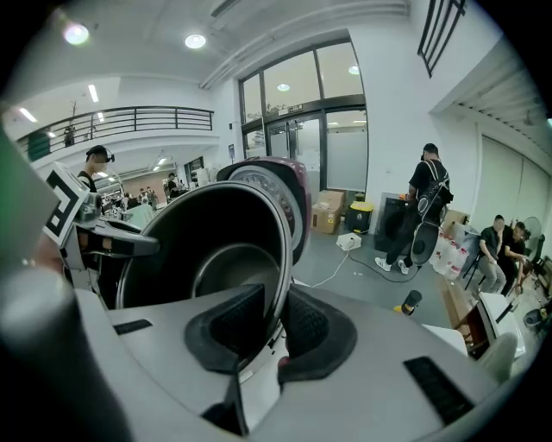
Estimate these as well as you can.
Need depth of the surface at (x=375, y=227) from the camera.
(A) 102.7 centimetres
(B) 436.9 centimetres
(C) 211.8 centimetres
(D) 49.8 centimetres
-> C
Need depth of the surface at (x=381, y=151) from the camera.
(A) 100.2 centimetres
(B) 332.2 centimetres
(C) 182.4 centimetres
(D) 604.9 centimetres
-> C
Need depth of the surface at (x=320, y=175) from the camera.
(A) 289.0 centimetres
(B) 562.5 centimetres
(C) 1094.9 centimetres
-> A
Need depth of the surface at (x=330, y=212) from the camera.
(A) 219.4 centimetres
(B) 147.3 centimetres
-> A
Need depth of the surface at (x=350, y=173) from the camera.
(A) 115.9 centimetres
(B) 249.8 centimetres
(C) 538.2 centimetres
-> B
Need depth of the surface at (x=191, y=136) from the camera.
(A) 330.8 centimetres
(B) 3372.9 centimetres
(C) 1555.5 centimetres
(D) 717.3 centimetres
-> A
